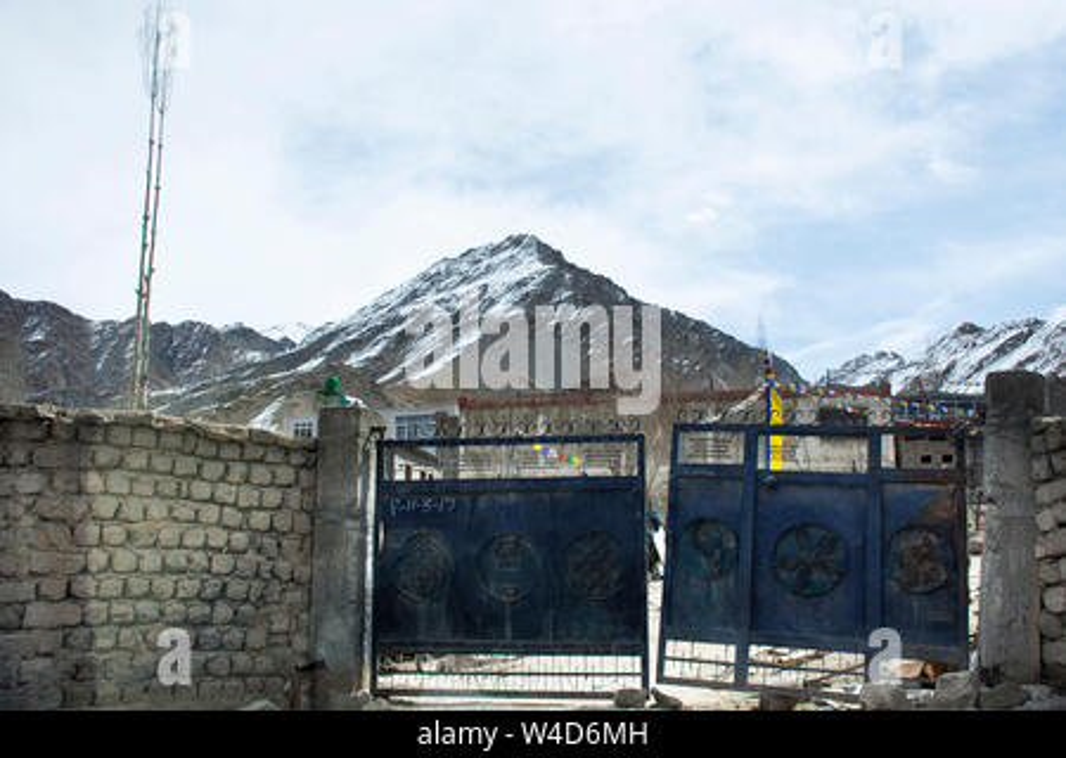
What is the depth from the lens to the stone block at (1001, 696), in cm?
553.9
